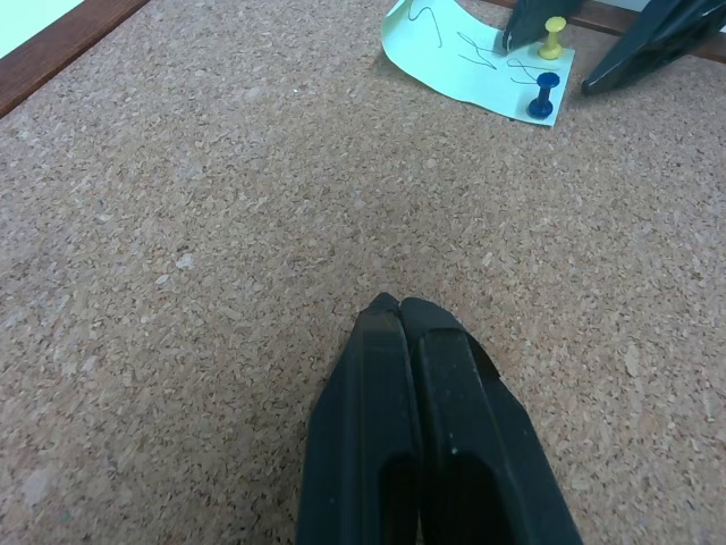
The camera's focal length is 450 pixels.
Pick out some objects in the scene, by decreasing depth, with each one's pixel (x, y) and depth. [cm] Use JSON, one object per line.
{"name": "light green paper note", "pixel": [438, 43], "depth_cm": 16.6}
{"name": "yellow push pin", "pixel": [551, 49], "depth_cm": 16.2}
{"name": "blue push pin", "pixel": [540, 107], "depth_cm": 14.5}

